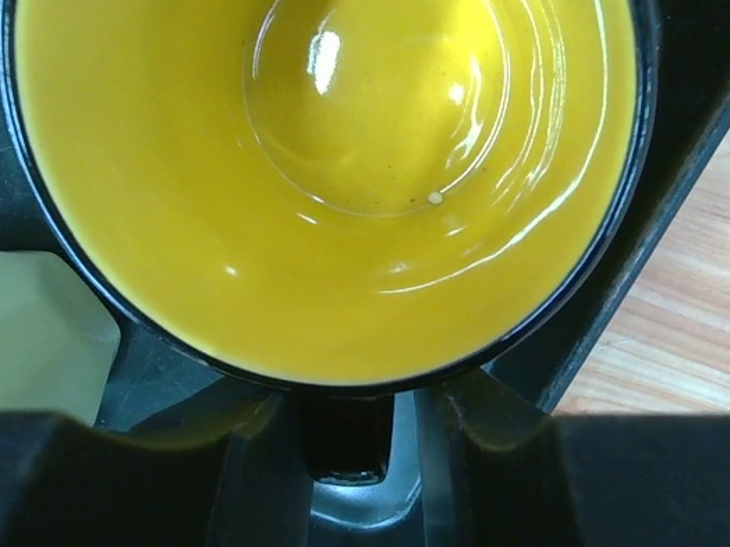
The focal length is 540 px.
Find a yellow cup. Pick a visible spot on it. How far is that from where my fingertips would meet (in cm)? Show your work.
Where the fingertips would meet: pixel (369, 325), depth ≈ 14.9 cm
Yellow cup: pixel (336, 152), depth ≈ 13.7 cm
Ahead = object depth − fingertip depth = 13.7 − 14.9 = -1.2 cm
Right of the fingertips ≈ -0.8 cm
Down from the fingertips ≈ -4.5 cm
Total distance = √(ahead² + right² + down²) = √((-1.2)² + (-0.8)² + (-4.5)²) = 4.7 cm
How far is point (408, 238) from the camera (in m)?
0.123
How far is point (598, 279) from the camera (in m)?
0.148
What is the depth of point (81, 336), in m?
0.155
